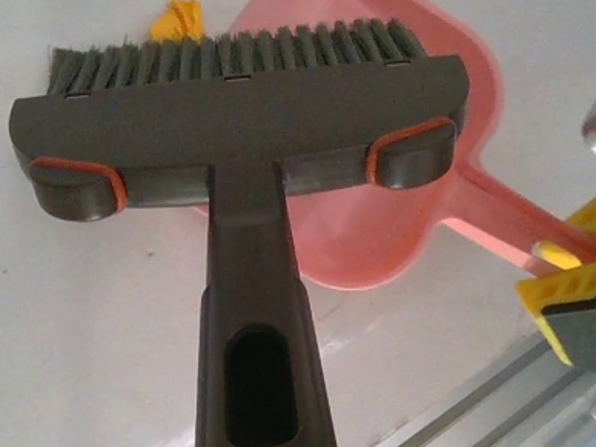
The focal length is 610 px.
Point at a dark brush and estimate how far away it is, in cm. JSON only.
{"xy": [245, 109], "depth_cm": 18.0}
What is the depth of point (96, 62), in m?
0.219
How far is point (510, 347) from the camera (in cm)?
35.9
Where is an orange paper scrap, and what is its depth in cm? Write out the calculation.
Pixel: (180, 16)
Edge pixels: (157, 19), (201, 19)
Apparent span = 201 - 157 = 44 px
Actual span ≈ 2.0 cm
Distance = focal length · actual span / apparent span = 610 · 2.0 / 44 = 27.7 cm
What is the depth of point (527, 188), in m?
0.355
